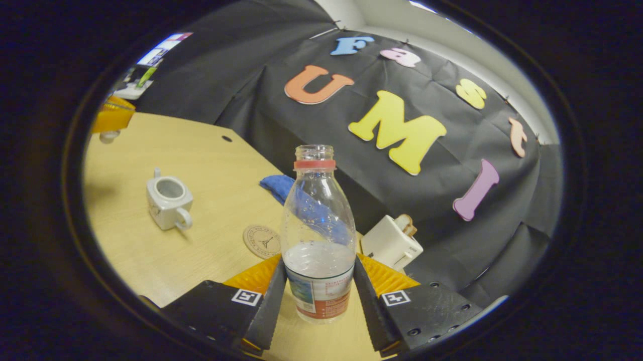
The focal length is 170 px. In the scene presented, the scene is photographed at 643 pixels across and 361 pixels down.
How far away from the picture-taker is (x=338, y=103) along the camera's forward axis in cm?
70.7

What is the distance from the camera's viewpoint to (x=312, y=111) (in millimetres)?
740

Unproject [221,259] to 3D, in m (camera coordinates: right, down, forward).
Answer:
(-0.151, 0.128, 0.182)

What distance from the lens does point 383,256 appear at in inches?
15.75

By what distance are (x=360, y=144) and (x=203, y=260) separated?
680 millimetres

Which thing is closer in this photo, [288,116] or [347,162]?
[347,162]

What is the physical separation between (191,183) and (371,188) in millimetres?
611

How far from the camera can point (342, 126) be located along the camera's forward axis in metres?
0.69

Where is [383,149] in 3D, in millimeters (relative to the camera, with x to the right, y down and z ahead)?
(255, -165, 627)

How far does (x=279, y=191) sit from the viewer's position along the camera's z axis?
470 millimetres

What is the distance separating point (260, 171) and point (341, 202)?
56.7 centimetres

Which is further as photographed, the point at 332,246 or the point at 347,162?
the point at 347,162

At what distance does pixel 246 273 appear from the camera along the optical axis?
93 millimetres

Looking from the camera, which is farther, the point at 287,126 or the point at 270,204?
the point at 287,126

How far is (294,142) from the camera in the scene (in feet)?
2.44

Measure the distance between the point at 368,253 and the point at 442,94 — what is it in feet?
3.09

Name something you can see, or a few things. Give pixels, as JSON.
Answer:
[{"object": "uncapped water bottle", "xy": [319, 235]}]

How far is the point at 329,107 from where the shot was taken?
28.21 inches
